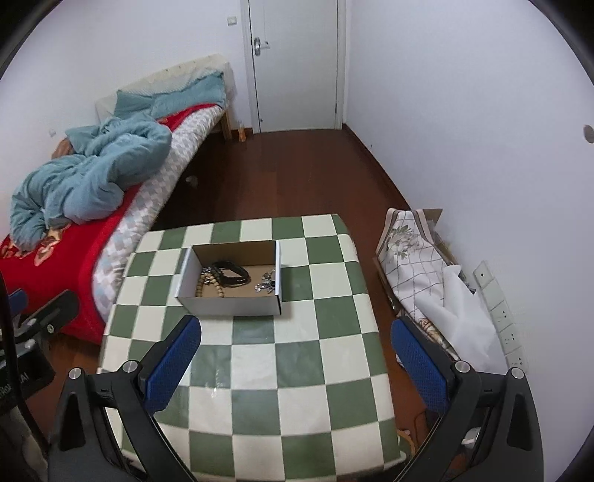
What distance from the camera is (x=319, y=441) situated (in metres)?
0.256

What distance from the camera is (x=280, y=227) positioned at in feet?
1.823

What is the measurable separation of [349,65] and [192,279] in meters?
2.284

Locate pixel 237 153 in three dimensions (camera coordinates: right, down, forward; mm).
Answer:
(-515, -871, 1856)

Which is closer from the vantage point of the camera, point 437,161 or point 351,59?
point 437,161

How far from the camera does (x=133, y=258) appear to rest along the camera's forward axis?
50.1 cm

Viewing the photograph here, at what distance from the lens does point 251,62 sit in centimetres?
155.6

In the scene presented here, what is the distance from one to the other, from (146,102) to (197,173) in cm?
108.9

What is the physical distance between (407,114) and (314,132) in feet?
4.312

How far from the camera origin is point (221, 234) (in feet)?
1.791

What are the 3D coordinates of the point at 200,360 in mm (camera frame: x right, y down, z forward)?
(-167, 191, 345)

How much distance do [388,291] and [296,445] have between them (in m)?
0.668

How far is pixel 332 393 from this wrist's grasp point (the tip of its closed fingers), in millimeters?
267

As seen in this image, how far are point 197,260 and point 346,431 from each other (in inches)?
16.70

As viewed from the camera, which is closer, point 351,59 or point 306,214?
point 306,214

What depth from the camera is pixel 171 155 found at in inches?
34.99

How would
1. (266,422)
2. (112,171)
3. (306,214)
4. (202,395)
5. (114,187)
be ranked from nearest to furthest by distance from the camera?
(266,422) < (202,395) < (112,171) < (114,187) < (306,214)

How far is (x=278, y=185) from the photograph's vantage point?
1.487 metres

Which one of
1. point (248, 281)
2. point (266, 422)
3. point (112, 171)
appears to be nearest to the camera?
point (266, 422)

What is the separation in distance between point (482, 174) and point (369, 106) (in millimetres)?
1231

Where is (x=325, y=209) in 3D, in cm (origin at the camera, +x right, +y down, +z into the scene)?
(17.6, -24.8, 131.4)

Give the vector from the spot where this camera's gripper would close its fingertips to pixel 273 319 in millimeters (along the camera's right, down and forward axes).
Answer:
(-42, 86, 271)

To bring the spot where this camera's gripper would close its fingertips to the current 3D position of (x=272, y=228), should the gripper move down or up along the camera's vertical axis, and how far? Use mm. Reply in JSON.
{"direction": "up", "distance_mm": 94}

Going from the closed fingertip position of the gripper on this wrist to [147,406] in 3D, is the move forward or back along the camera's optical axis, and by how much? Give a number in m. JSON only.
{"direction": "back", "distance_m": 0.076}

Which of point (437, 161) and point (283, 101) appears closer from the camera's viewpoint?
point (437, 161)

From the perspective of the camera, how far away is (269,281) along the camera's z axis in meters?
0.450

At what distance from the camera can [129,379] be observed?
0.057 metres
